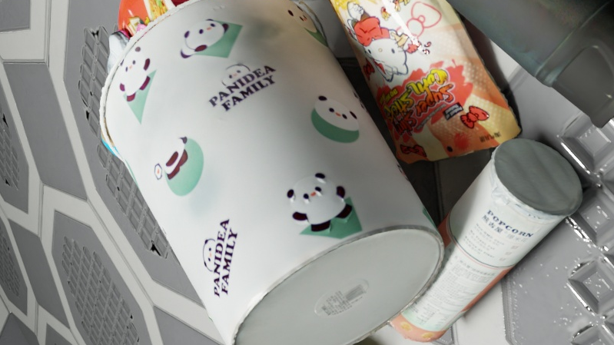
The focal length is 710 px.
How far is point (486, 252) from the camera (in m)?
0.553
